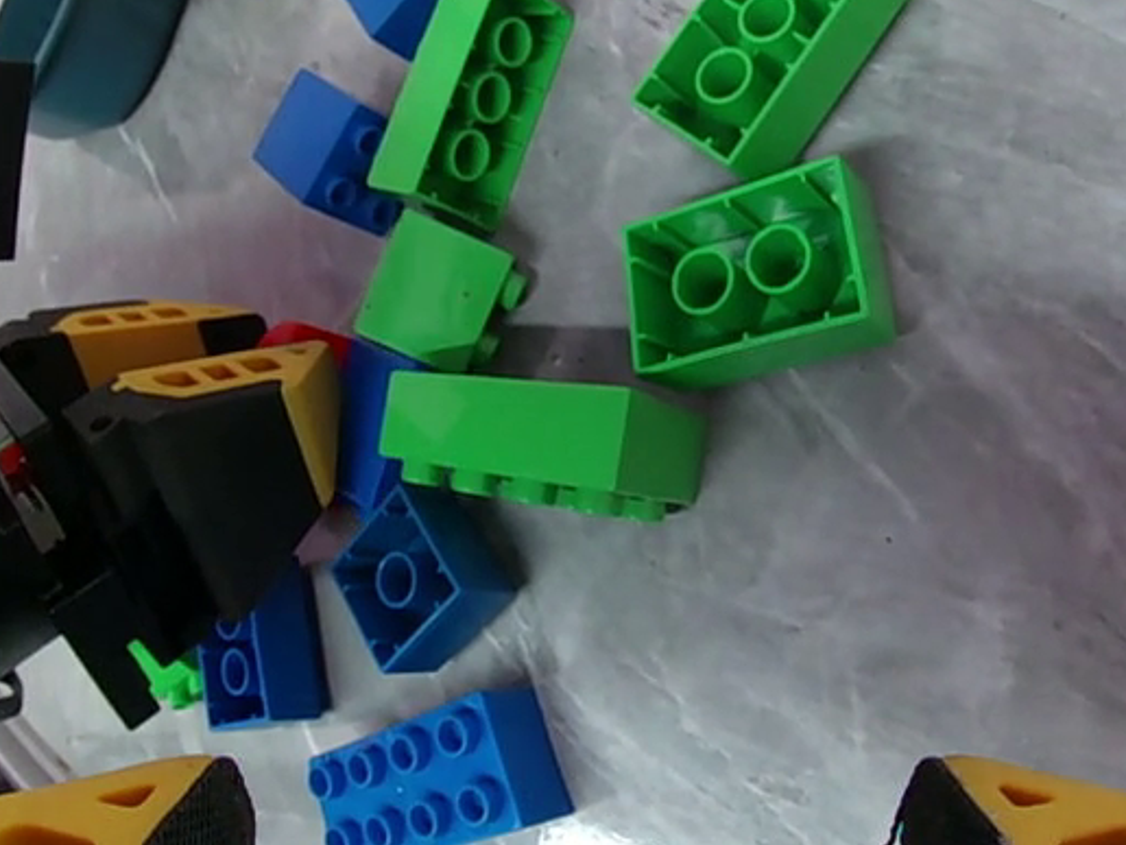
Scanning the image column by column from right to left, which do you reach first, the blue brick at (468, 774) or the long green brick at (782, 31)?
the long green brick
Counting sideways only, which of the blue brick at (468, 774) or the long green brick at (782, 31) sits farther from the left side of the frame?
the long green brick
Moving your eyes upward from the bottom of the picture, which do you hit first: the square green brick at (758, 280) or the blue brick at (468, 774)?
the blue brick
